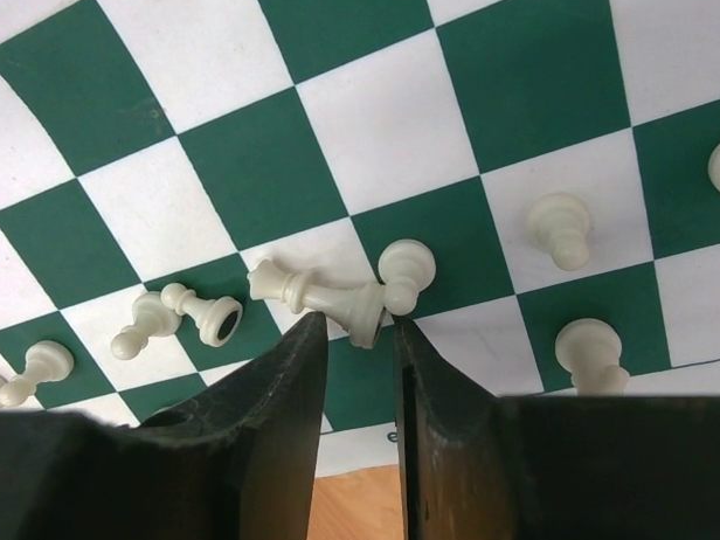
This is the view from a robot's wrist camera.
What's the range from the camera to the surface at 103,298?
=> 0.169m.
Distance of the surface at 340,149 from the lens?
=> 0.131m.
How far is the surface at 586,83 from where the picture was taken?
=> 0.113m.
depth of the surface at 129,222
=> 0.153m.
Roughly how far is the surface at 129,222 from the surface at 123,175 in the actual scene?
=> 0.015m.
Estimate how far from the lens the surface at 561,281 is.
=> 0.137m.
